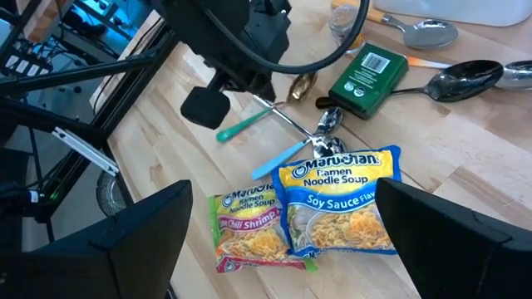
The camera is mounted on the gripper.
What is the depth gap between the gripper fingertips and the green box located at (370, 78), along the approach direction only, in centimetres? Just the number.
23.9
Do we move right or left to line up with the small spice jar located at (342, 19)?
right
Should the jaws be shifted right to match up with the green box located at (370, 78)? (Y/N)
Y
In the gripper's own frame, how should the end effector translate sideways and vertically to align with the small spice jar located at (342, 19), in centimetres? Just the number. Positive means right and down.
(8.7, -8.8)
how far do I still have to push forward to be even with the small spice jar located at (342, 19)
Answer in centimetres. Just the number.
28.0
